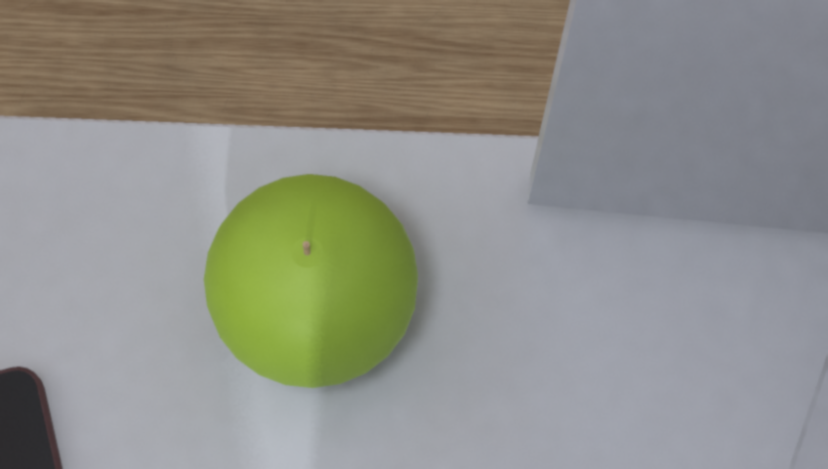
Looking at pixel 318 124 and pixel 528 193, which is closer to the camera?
pixel 528 193

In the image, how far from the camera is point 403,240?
67.7 centimetres

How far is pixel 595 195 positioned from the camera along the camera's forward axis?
0.721m

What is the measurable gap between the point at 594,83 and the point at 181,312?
0.214 m

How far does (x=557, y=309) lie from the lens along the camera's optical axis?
72.8 centimetres

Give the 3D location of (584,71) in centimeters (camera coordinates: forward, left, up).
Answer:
(60.0, -5.8, 5.5)

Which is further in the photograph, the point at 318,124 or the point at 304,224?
the point at 318,124

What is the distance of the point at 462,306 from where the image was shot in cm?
72.8

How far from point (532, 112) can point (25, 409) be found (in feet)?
2.565

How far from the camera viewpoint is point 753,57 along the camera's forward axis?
1.888ft

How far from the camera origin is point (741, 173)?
0.679 m

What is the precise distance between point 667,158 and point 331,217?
130 mm

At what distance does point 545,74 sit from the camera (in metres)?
1.435

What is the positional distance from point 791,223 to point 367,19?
0.764m

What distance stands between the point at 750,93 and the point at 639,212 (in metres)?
0.139

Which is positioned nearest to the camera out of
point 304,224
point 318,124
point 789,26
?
point 789,26

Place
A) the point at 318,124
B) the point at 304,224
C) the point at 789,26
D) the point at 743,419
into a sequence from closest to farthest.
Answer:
the point at 789,26, the point at 304,224, the point at 743,419, the point at 318,124

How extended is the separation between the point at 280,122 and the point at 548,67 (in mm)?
223

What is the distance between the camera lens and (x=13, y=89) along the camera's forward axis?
1.425 metres

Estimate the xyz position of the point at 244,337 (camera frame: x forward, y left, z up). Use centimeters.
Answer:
(66.3, 6.4, -3.9)

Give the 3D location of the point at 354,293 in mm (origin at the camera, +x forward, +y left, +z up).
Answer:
(655, 22, -22)

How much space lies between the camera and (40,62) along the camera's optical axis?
56.39 inches

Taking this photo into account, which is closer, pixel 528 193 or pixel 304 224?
pixel 304 224
